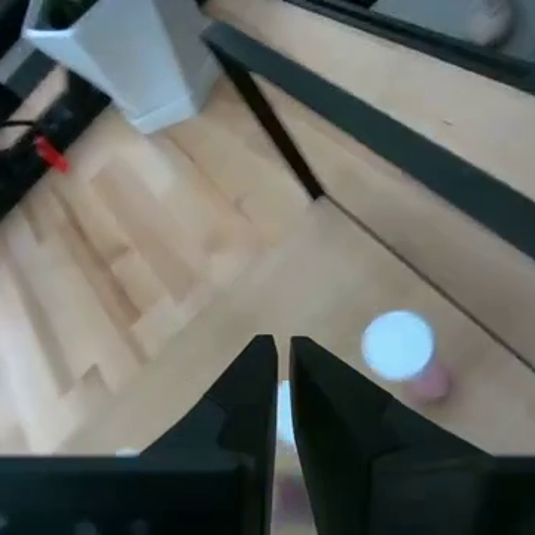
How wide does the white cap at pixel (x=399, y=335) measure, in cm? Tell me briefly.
roughly 2.6 cm
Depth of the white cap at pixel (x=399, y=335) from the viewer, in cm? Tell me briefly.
Roughly 18.2 cm.
